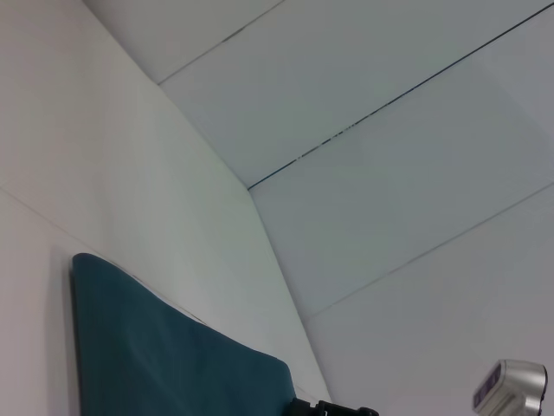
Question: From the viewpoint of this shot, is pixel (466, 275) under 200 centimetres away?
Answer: Yes

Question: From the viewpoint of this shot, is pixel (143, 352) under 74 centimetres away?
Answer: Yes

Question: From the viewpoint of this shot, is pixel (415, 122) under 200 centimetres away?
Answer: Yes

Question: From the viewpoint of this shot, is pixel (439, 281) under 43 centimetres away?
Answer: No

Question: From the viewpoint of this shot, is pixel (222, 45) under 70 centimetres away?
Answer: No

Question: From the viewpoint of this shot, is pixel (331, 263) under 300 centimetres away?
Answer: Yes

